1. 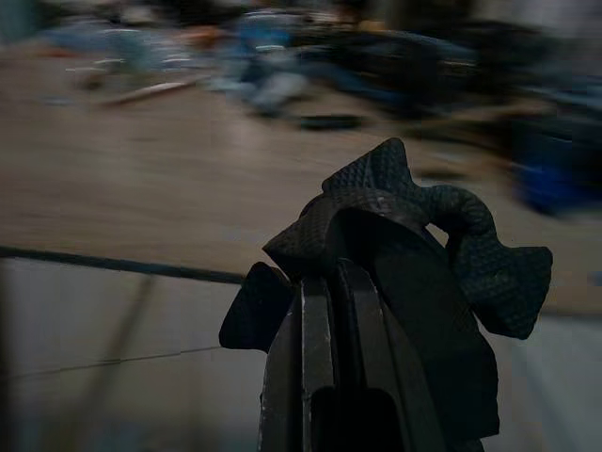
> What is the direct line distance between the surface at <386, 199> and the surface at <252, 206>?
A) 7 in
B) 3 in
A) 7 in
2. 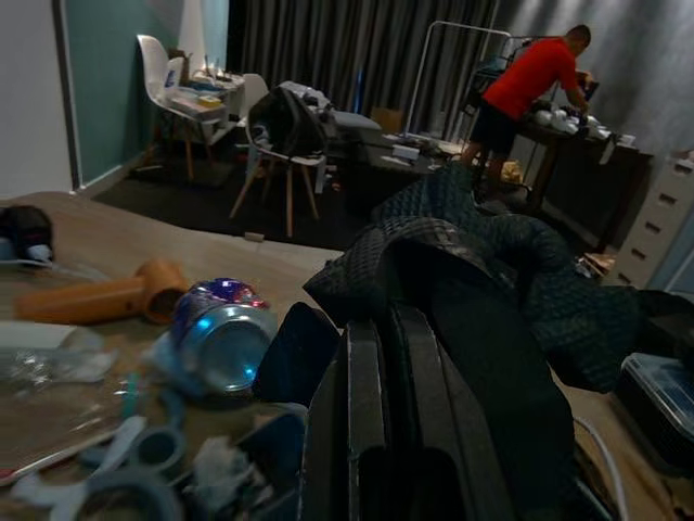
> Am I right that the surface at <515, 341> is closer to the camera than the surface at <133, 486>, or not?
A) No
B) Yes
B) Yes
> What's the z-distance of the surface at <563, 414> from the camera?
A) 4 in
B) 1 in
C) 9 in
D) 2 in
A) 4 in
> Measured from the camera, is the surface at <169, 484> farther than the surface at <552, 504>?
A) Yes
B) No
A) Yes
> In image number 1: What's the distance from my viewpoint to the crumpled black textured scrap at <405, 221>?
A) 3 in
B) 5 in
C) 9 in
B) 5 in
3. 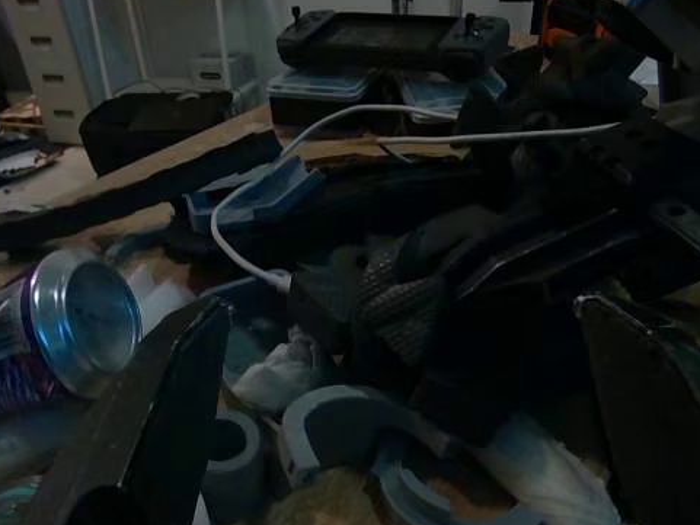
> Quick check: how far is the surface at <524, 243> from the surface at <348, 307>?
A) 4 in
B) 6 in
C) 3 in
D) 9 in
C) 3 in
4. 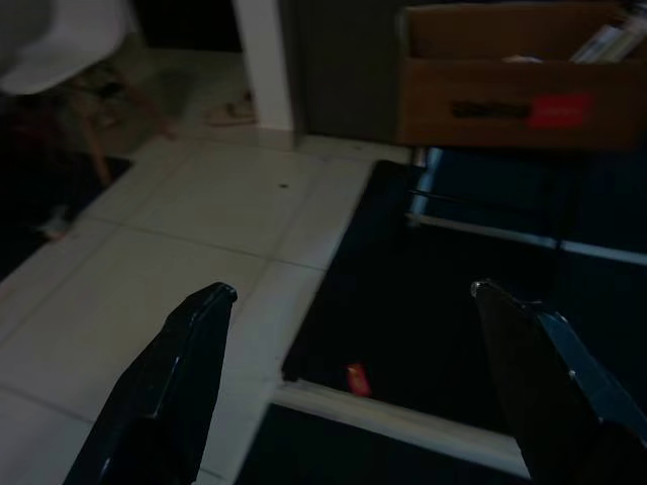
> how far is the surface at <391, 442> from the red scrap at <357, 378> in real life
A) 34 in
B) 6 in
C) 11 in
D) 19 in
B) 6 in
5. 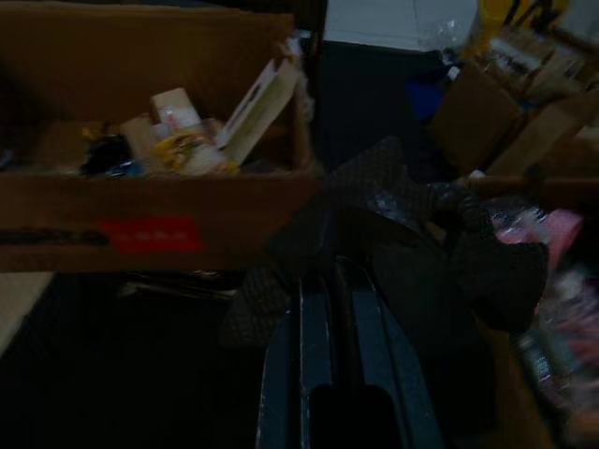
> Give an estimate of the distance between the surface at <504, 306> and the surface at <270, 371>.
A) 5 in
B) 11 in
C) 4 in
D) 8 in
C) 4 in
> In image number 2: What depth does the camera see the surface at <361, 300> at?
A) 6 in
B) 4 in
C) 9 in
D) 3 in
B) 4 in
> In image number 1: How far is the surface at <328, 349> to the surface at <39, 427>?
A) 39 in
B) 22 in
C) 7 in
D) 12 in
A) 39 in
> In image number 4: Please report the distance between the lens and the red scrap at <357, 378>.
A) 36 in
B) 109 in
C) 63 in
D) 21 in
A) 36 in
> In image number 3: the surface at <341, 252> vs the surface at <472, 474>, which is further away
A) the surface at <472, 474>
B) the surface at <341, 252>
B) the surface at <341, 252>
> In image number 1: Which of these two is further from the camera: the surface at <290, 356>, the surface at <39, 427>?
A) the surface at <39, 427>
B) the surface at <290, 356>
A) the surface at <39, 427>
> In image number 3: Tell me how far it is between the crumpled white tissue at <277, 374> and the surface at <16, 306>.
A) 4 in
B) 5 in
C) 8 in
A) 4 in
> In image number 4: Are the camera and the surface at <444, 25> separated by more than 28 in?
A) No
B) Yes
B) Yes
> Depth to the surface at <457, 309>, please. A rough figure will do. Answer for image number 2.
5 in
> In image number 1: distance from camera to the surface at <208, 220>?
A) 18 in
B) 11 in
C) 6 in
B) 11 in
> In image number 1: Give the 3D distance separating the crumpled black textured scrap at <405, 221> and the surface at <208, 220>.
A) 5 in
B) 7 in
B) 7 in
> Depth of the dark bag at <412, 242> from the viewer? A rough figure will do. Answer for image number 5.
5 in
